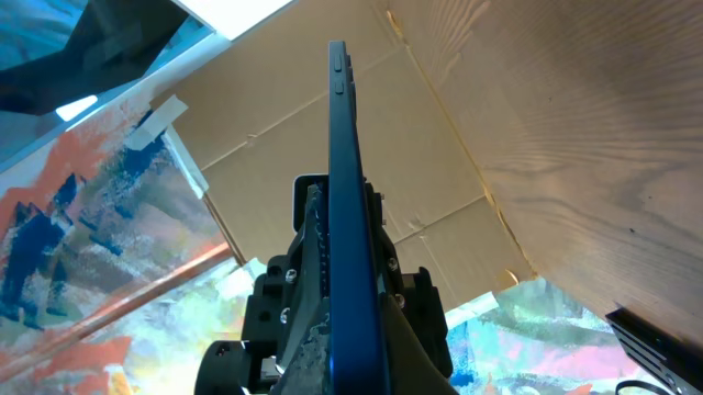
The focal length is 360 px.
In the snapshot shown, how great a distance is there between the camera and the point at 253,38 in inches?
32.05

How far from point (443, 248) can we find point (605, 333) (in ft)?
1.354

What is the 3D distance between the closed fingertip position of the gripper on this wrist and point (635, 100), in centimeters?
25.1

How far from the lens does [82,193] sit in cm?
90.2

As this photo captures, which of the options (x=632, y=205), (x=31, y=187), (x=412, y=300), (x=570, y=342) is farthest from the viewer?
(x=31, y=187)

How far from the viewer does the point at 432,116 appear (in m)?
0.786

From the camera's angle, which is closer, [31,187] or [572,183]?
[572,183]

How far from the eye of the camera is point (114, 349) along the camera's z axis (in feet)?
3.054

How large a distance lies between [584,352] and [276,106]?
2.950 feet

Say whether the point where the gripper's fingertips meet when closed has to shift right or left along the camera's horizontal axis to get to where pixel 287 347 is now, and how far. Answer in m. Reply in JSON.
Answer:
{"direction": "left", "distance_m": 0.023}

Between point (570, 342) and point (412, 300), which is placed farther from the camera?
point (570, 342)

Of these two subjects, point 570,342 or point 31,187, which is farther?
point 31,187

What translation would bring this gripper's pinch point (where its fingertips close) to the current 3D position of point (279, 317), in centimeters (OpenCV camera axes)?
(-3.3, 2.5, 8.0)

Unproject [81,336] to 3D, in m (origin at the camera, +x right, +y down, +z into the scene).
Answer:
(-0.708, 0.375, 0.938)

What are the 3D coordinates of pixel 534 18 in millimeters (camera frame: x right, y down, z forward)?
(152, -145, 288)

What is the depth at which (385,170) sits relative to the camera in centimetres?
80.0

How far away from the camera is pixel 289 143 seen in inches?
31.95

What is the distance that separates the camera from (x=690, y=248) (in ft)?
0.838

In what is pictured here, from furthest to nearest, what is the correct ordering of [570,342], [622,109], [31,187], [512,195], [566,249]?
[31,187] > [570,342] > [512,195] > [566,249] > [622,109]

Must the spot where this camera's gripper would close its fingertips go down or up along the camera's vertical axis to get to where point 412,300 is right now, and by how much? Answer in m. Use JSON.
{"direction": "down", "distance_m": 0.023}

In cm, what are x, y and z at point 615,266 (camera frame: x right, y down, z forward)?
(29.2, 7.7, 38.5)

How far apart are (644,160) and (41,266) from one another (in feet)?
4.089

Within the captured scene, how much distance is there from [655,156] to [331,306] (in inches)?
10.84

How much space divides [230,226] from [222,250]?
6.6 cm

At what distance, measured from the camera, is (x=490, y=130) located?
1.813ft

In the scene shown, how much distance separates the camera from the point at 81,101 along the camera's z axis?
867 millimetres
